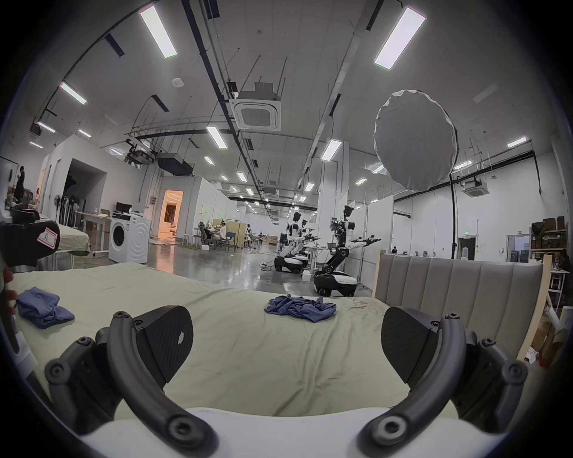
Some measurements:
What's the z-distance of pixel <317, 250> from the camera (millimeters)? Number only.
4411
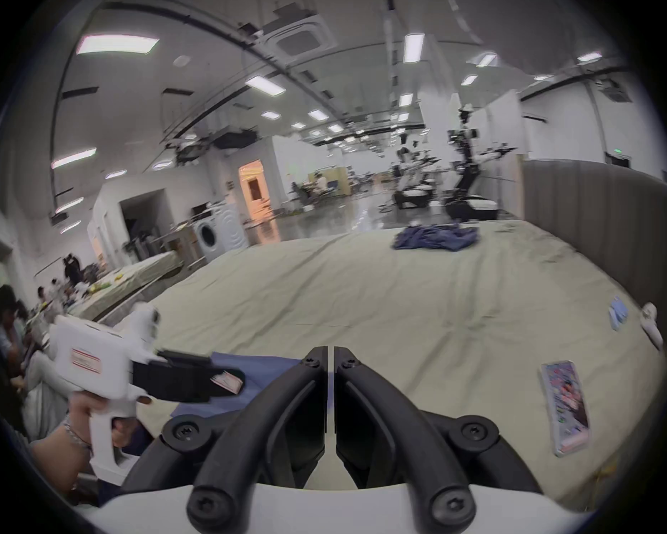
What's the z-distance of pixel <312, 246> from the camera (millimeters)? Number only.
1009
